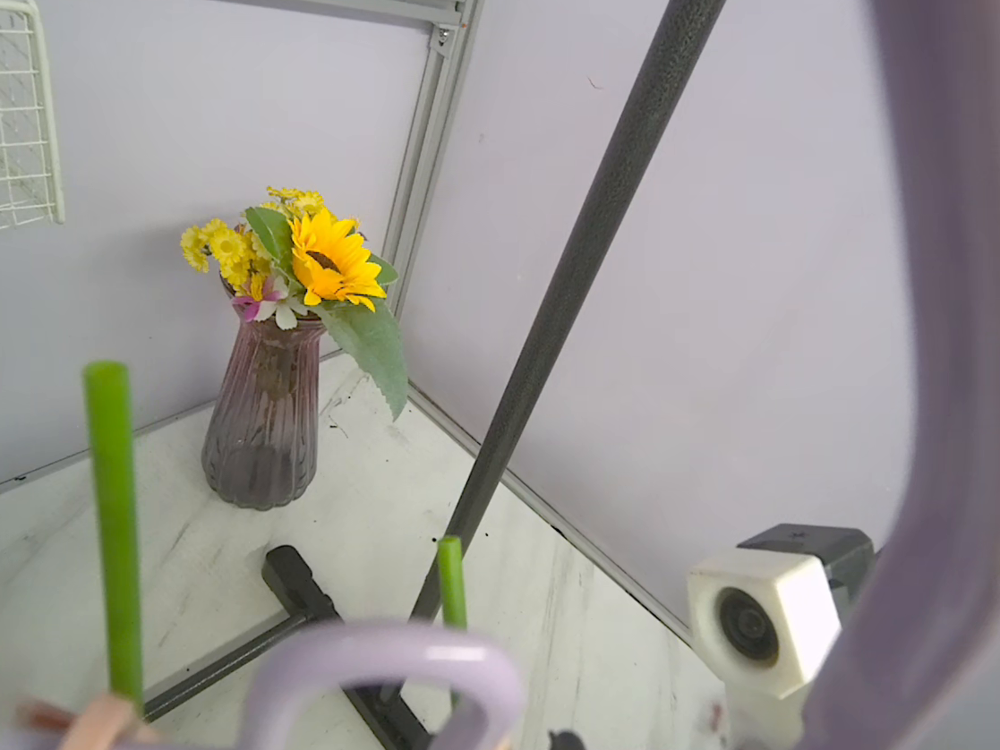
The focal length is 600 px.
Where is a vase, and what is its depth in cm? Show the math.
Position in the image: (258, 452)
Endpoints: (213, 410), (317, 416)
Span in the image = √((317 - 213)² + (416 - 410)²) = 104 px
Real span ≈ 8.9 cm
Distance = focal length × real span / span in the image = 600 × 8.9 / 104 = 51.3 cm
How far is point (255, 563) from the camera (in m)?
0.54
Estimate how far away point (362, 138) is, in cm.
62.1
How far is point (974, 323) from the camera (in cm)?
5.1
